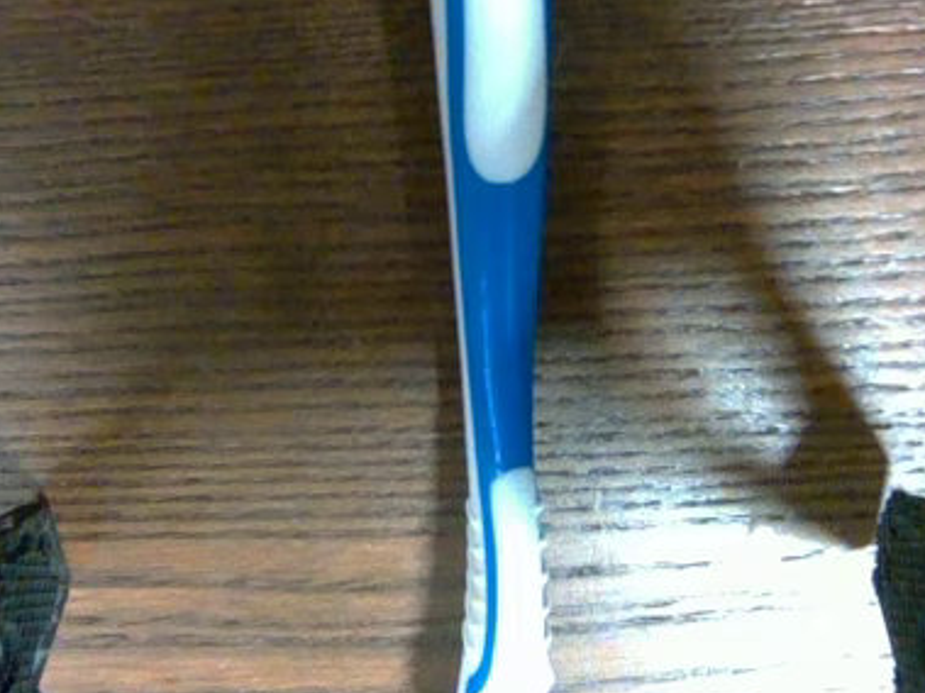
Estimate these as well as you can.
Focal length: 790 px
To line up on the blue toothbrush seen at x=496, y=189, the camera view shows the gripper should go up.
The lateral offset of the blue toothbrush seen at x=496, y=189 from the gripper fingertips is 0.5 cm right.
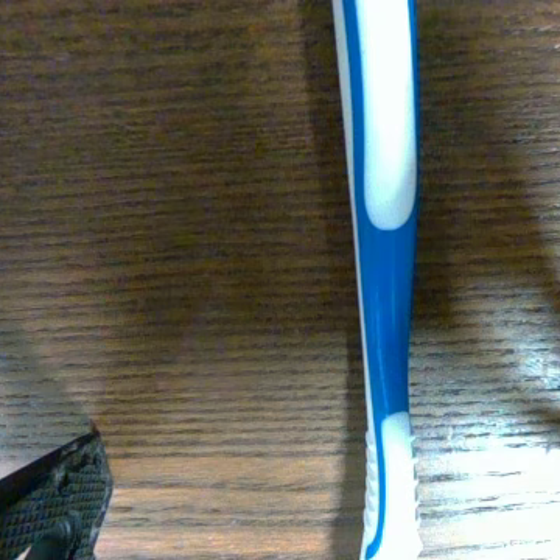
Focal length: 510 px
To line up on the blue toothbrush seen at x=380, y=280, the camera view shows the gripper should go up.
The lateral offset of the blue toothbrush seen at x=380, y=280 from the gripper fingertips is 0.5 cm right.
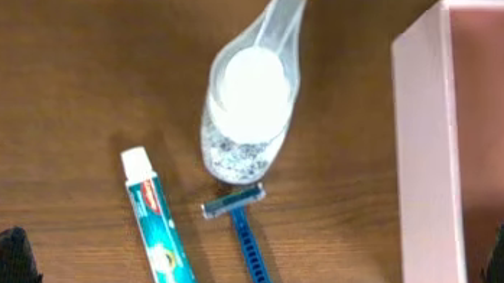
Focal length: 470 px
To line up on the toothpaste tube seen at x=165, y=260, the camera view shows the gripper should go down.
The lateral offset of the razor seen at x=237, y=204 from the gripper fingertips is 1.9 cm left.
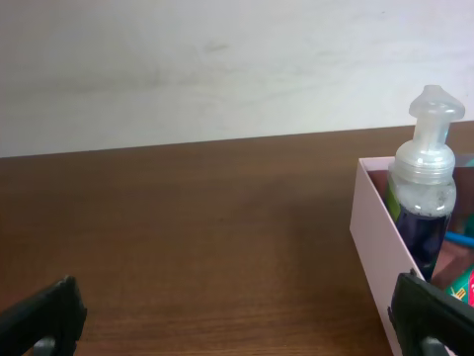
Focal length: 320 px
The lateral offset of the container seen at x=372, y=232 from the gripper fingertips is 12.2 cm right.
